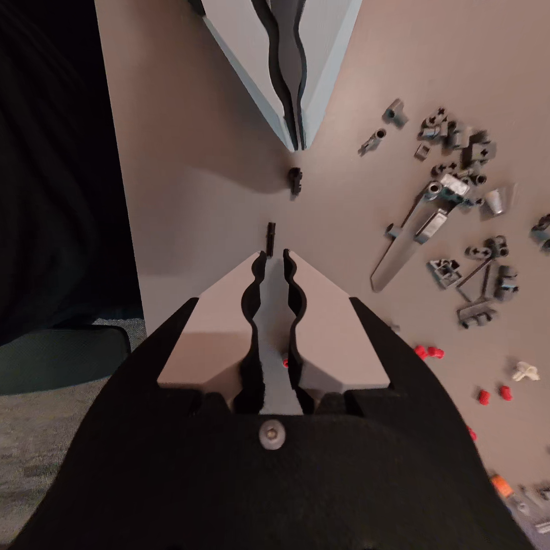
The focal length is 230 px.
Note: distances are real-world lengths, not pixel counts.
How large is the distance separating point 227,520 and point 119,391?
1.63 inches

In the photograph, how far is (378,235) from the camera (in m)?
0.166

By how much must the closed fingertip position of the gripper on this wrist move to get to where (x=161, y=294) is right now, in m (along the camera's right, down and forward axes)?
(-0.084, 0.029, 0.017)

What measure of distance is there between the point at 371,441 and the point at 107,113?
12.20 inches

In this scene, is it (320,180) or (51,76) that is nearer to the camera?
(320,180)

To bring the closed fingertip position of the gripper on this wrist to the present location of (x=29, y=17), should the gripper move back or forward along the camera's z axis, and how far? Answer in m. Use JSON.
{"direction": "forward", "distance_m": 0.046}

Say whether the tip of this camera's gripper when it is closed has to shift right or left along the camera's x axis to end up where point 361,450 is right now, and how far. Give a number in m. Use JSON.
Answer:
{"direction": "right", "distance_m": 0.017}

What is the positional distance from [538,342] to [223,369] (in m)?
0.245

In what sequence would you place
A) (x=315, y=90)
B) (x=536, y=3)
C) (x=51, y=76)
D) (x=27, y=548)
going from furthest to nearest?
(x=51, y=76) → (x=536, y=3) → (x=315, y=90) → (x=27, y=548)

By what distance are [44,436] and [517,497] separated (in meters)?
1.555

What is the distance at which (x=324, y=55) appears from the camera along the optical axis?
0.092m

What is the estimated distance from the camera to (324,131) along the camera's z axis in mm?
156

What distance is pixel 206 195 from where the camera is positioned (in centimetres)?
16.1

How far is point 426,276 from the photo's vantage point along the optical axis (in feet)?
0.558

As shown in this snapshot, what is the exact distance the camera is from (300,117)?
0.371ft

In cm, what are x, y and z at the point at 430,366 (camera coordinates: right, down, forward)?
(12.1, 7.1, 18.0)

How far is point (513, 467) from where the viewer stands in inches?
7.53

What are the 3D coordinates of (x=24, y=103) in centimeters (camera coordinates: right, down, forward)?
(-18.2, -12.5, 16.8)

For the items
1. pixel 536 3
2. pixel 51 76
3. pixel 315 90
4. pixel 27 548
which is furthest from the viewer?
pixel 51 76

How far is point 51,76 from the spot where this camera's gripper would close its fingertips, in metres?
0.236

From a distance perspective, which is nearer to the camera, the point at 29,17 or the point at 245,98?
the point at 245,98

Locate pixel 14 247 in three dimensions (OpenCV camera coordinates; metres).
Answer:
(-0.186, -0.020, 0.164)

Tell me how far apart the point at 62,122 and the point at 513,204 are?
0.349 metres

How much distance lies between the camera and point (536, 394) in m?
0.183

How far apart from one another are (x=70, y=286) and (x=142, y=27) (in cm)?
21.0

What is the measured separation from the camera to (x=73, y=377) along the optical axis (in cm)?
31.4

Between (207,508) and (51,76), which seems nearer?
(207,508)
